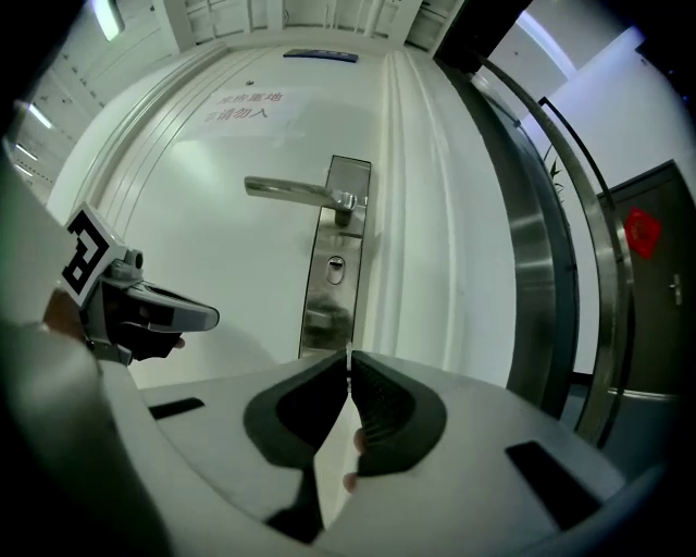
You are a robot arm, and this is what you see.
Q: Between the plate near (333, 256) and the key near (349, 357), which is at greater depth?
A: The plate is more distant.
